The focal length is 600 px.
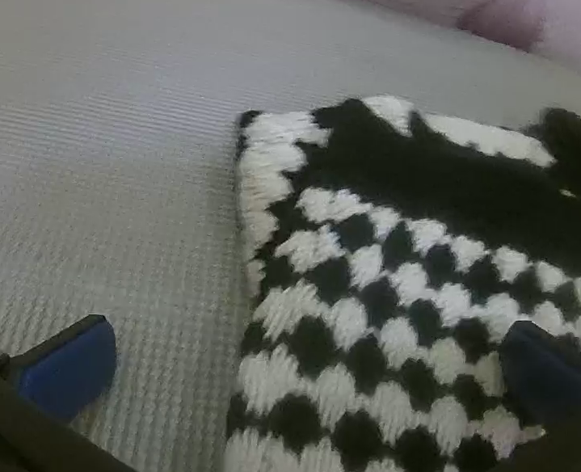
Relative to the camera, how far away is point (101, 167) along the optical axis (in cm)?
20.1

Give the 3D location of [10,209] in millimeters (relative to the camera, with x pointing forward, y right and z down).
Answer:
(178, -89, -7)

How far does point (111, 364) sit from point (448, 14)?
1.028 feet

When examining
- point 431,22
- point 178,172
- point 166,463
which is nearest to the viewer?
point 166,463

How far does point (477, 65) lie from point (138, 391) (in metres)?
0.276

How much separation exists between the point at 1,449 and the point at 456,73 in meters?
0.302

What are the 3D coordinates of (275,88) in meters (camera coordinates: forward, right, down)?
(0.260, -0.007, -0.065)

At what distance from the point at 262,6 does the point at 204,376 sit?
0.227 metres

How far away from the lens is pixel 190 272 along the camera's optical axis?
179mm

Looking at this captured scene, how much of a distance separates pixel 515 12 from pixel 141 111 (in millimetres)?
262

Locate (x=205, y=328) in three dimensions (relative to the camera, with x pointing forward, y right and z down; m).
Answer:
(0.167, -0.024, 0.026)

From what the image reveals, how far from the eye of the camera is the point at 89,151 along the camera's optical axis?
0.671 ft

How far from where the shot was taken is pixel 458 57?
1.096ft

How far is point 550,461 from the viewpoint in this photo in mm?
68

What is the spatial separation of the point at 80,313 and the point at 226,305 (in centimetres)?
4.2

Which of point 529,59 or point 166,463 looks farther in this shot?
point 529,59

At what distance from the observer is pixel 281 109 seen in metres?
0.250

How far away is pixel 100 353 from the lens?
5.11 inches

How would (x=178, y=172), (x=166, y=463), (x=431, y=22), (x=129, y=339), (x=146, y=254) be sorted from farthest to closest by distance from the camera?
(x=431, y=22)
(x=178, y=172)
(x=146, y=254)
(x=129, y=339)
(x=166, y=463)

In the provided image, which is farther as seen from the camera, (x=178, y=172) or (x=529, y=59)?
(x=529, y=59)

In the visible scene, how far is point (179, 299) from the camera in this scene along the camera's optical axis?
0.565 feet

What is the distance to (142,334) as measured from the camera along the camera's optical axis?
16.0cm
